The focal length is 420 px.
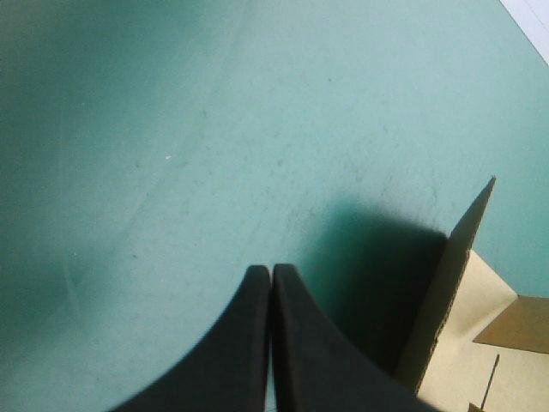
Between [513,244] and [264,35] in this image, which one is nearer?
[264,35]

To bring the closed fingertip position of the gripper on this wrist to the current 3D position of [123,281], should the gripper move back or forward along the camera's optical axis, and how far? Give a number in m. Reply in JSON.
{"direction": "forward", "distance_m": 0.102}

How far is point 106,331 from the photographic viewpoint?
0.706ft

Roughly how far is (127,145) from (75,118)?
0.094 ft

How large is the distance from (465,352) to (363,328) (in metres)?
0.110

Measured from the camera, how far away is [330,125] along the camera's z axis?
1.016ft

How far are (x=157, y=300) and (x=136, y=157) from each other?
3.11 inches

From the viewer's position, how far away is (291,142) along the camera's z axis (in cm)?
29.0

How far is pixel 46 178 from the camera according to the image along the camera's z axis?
0.694ft

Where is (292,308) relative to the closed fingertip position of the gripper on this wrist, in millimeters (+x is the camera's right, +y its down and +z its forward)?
(3, -5, -29)

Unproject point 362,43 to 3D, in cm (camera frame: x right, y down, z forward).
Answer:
(7.3, -11.3, 34.0)

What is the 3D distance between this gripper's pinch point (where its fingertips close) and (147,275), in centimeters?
13.0

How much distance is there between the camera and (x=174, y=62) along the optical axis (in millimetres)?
255

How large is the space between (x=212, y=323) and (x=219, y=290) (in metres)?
0.018

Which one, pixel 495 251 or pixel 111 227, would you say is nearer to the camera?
pixel 111 227

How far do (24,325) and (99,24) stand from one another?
0.160 m

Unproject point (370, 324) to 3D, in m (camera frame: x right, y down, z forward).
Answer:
(0.070, 0.098, 0.300)

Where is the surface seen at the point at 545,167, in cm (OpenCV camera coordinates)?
(29.5, -1.8, 46.1)

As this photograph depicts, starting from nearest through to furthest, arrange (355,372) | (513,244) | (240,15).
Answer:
(355,372) < (240,15) < (513,244)

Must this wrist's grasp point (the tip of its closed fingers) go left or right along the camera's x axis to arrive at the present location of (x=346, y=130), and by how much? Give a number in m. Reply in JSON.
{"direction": "right", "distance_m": 0.055}

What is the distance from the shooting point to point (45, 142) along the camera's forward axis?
0.213 metres

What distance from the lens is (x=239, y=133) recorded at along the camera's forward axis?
0.270 meters

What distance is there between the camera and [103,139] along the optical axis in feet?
0.747

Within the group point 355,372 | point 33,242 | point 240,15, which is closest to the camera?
point 355,372

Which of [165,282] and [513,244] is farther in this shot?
[513,244]

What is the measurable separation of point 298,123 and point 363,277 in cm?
11.9

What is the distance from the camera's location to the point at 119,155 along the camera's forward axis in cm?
23.1
